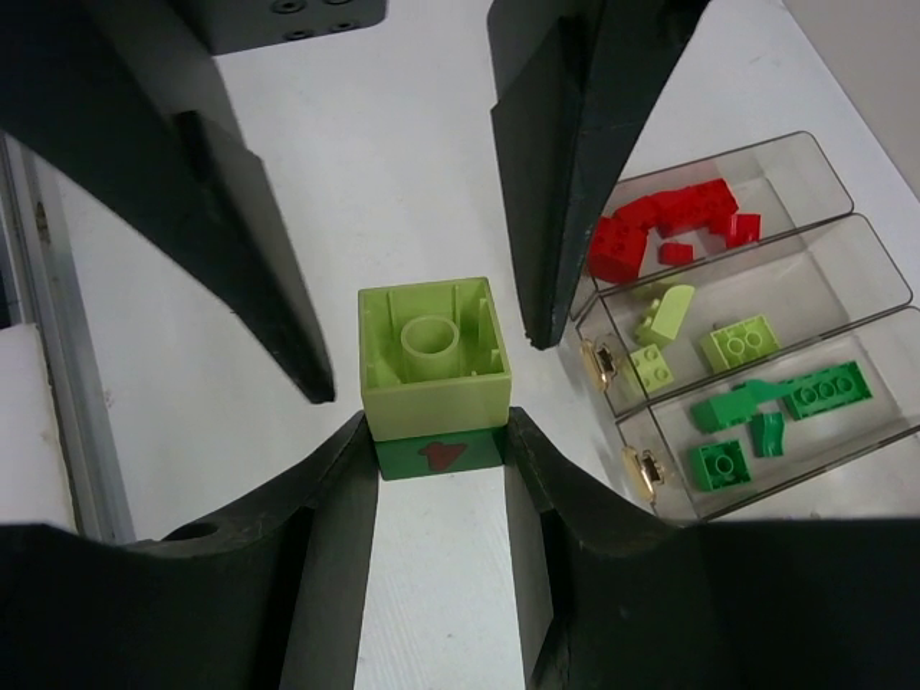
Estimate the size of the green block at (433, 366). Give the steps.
True span ≈ 3.8 cm
Edges: (423, 283), (442, 433)
Span in the image = √((442 − 423)² + (433 − 283)²) = 151 px
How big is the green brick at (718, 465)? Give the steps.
True span ≈ 3.7 cm
Edges: (693, 472), (743, 459)
Span in the image = √((743 − 693)² + (472 − 459)²) = 52 px
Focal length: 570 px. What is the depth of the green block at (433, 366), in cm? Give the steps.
Depth = focal length × true span / span in the image = 570 × 3.8 / 151 = 14.3 cm
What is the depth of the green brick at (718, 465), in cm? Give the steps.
Depth = focal length × true span / span in the image = 570 × 3.7 / 52 = 40.6 cm
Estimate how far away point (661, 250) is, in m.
0.466
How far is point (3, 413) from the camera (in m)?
0.395
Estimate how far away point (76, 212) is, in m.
0.449
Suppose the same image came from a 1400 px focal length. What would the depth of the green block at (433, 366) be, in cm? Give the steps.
Depth = focal length × true span / span in the image = 1400 × 3.8 / 151 = 35.2 cm
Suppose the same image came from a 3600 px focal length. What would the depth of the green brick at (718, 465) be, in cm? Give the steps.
Depth = focal length × true span / span in the image = 3600 × 3.7 / 52 = 256.2 cm
